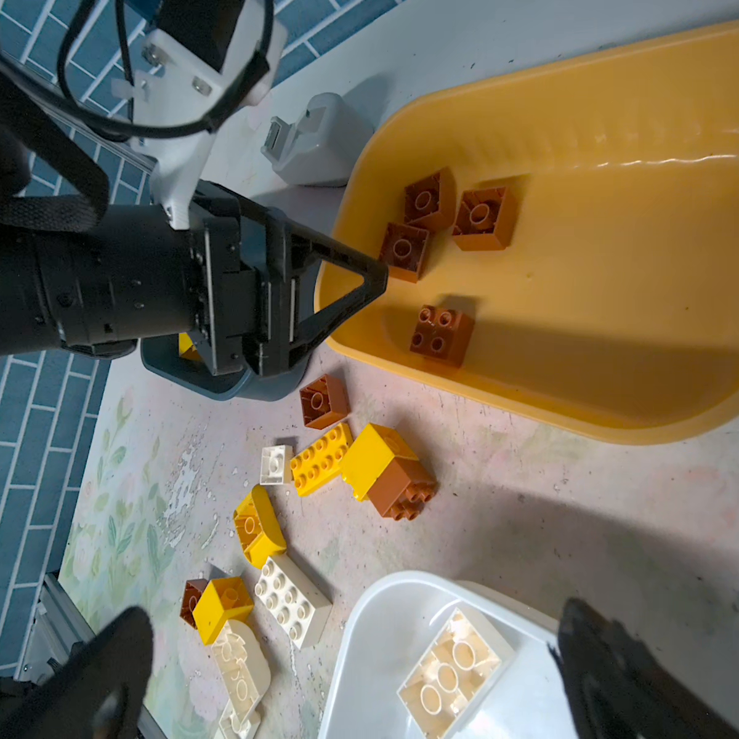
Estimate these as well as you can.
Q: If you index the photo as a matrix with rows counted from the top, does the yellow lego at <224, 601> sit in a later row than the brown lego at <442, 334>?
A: Yes
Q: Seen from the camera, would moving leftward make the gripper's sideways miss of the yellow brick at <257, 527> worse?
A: No
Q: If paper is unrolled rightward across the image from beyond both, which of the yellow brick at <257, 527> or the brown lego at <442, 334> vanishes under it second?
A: The brown lego
